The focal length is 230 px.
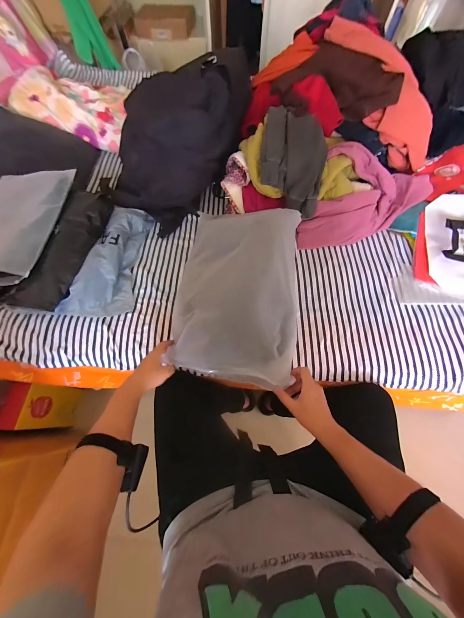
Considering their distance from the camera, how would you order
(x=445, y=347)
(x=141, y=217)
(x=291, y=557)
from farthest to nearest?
(x=141, y=217) > (x=445, y=347) > (x=291, y=557)

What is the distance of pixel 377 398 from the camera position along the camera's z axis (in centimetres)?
59.2

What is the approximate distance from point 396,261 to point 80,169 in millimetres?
1271

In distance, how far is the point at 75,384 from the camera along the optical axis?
0.759m

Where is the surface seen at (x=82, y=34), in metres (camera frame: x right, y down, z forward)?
(-0.697, -1.280, 1.095)

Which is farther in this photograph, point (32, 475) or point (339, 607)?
point (32, 475)

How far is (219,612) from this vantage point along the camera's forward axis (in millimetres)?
198

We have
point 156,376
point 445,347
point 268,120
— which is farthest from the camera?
point 268,120

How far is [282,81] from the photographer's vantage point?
2.547ft

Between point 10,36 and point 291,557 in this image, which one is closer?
point 291,557

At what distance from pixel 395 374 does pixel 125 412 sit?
66.3 centimetres

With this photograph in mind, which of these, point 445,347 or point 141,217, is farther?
point 141,217

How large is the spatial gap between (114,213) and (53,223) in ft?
0.569

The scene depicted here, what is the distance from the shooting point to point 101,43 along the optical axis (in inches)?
45.07

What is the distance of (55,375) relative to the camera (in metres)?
0.738

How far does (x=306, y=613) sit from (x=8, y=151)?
4.603 feet

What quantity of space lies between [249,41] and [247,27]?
5.9 cm

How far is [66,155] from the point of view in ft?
3.147

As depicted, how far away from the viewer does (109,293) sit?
700mm

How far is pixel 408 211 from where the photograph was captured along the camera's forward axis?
823 millimetres

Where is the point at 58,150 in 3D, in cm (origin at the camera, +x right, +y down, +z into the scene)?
(-70.4, -64.2, 94.8)

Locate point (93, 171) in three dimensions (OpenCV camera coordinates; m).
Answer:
(-0.588, -0.584, 0.997)

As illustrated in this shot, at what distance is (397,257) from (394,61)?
0.584m
